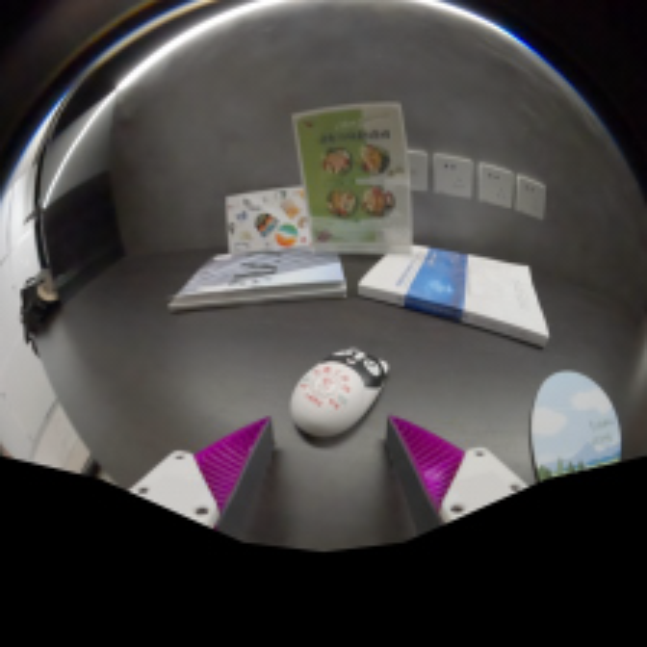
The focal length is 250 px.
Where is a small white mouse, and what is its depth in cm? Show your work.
Pixel: (339, 388)
Edges: (314, 366), (363, 415)
Span in the image = sqrt((363 - 314)**2 + (415 - 366)**2) = 69 px
True span ~ 5.9 cm
Distance from the camera = focal length * true span / span in the image = 250 * 5.9 / 69 = 21.4 cm
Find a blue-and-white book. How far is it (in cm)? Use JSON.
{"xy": [466, 287], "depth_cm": 34.8}
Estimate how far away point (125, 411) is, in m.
0.21
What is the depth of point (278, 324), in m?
0.34
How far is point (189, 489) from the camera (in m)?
0.07
